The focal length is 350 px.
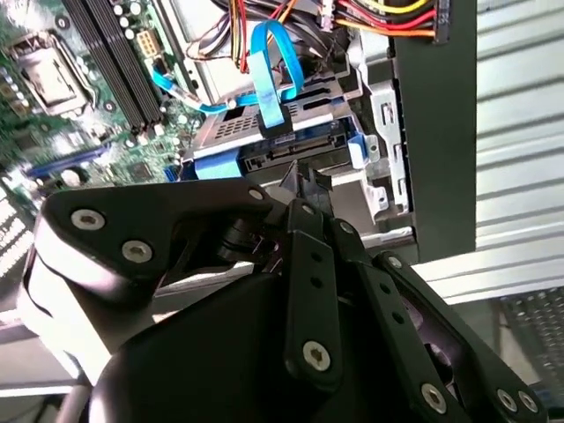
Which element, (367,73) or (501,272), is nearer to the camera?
(367,73)

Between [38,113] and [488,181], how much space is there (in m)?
0.482

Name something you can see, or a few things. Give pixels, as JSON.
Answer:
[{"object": "blue flat cable", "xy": [269, 79]}]

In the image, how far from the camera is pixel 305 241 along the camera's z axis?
0.327 feet

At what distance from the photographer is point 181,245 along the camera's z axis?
0.097m

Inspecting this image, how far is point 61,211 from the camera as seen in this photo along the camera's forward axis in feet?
0.229

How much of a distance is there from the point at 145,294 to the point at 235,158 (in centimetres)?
14.8

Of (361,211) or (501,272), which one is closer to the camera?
(361,211)

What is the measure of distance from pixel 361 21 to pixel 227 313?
0.446 feet

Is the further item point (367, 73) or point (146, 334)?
point (367, 73)

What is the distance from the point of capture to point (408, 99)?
171mm

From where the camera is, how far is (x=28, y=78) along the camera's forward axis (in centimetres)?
31.6

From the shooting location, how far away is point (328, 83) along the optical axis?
26.8cm

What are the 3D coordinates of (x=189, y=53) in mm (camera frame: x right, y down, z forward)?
(-80, -137, 303)

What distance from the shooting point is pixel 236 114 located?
26.8cm

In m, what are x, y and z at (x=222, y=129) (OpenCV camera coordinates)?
(-0.041, -0.057, 0.245)

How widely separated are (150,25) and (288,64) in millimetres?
151

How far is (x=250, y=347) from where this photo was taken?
6.9 centimetres
